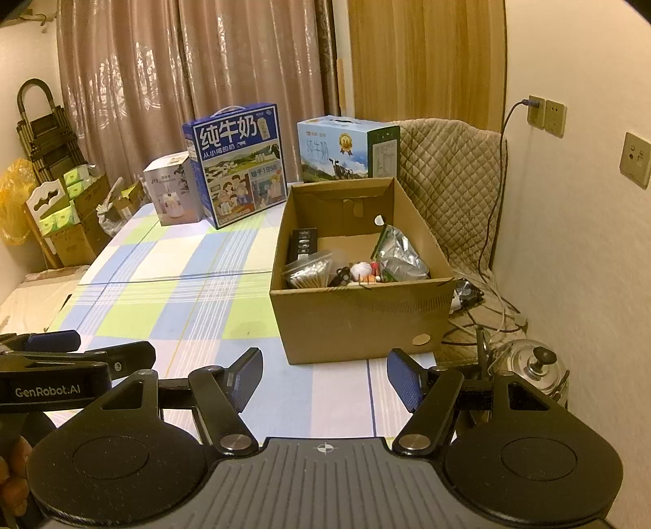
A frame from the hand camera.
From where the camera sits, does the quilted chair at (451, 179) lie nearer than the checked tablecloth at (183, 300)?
No.
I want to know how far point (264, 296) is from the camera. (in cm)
Approx. 53.6 centimeters.
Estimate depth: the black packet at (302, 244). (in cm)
Approx. 49.5 centimeters.
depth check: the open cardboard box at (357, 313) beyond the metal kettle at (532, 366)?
No.
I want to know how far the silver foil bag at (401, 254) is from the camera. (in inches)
Approx. 19.1 inches.
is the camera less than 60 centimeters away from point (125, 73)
No.
